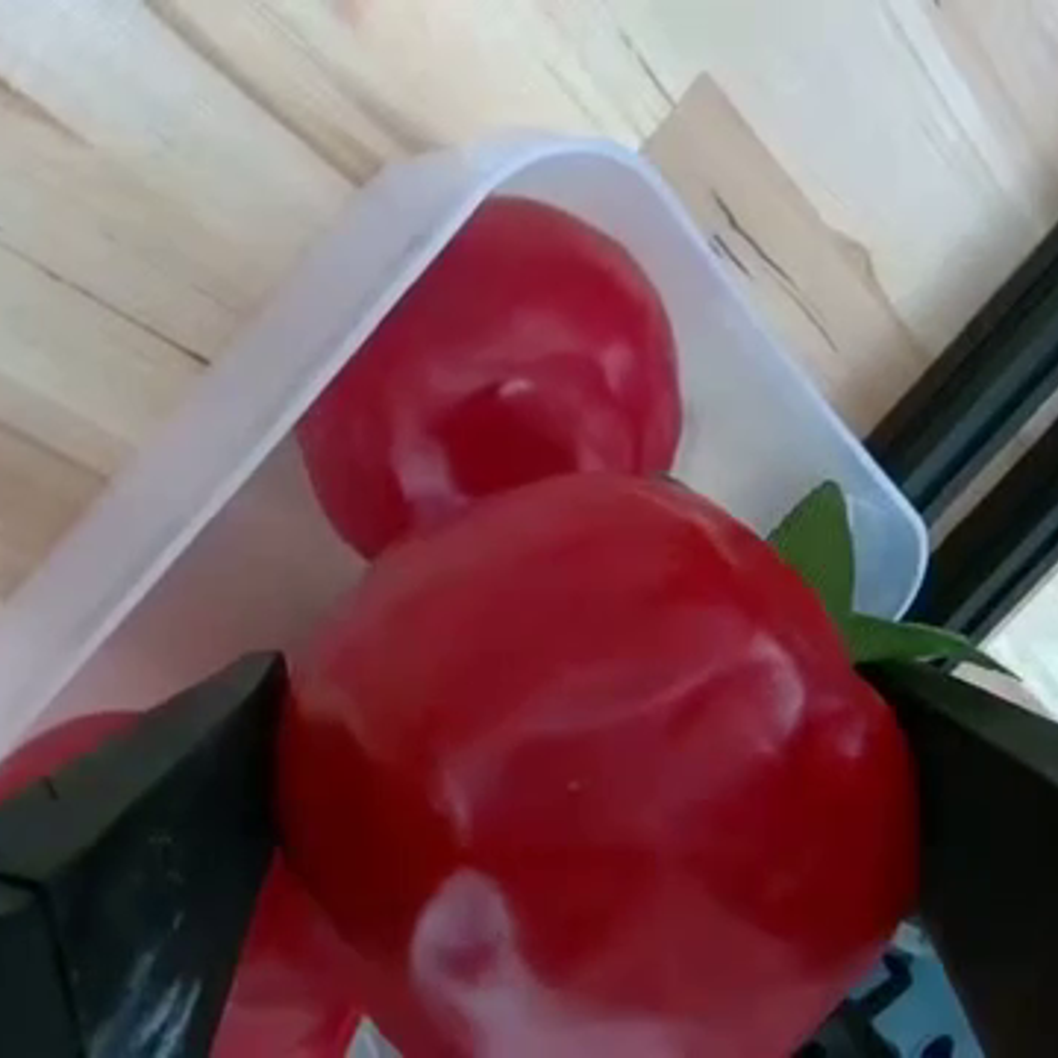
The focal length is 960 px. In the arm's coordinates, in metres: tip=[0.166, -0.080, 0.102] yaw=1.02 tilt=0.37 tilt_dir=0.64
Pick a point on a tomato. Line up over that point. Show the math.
Tomato: pixel (598, 771)
Going straight down, the gripper lands at: (575, 696)
Gap right in the picture ≈ -0.011 m, ignoring height (the point only appears right of the landing spot because of the viewpoint)
Gap up in the picture ≈ 0.014 m, ignoring height (the point only appears below the landing spot because of the viewpoint)
Picture right, in the arm's axes = (cos(yaw), sin(yaw)) = (cos(1.02), sin(1.02)) = (0.523, 0.852)
Picture up, in the arm's axes = (-sin(yaw), cos(yaw)) = (-0.852, 0.523)
Move = gap right · picture right + gap up · picture up = -0.011 · (0.523, 0.852) + 0.014 · (-0.852, 0.523) = (-0.018, -0.002) m
Goal = tip + move = (0.166, -0.080) + (-0.018, -0.002) = (0.148, -0.082) m
Length of the move = √((-0.018)² + (-0.002)²) = 0.018 m
Lined up before moving (within 0.02 m)? 0.018 < 0.02, so yes
